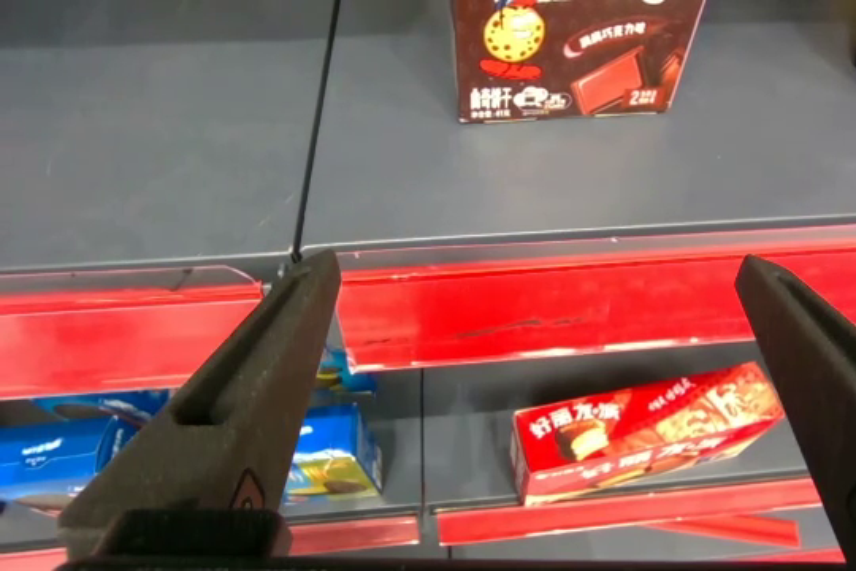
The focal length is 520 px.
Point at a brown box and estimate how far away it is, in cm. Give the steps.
Location: (561, 57)
Opposite edges: (457, 61), (685, 61)
Size in pixels = 685 − 457 = 228 px
Actual size ≈ 8.8 cm
Distance = focal length × actual size ÷ size in pixels = 520 × 8.8 ÷ 228 = 20.1 cm
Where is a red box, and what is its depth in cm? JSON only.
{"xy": [593, 441], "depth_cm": 44.1}
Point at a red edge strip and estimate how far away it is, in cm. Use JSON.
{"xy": [470, 525], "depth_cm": 50.6}
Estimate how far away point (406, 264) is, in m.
0.18
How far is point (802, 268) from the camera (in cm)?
18.5
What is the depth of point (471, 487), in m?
0.52
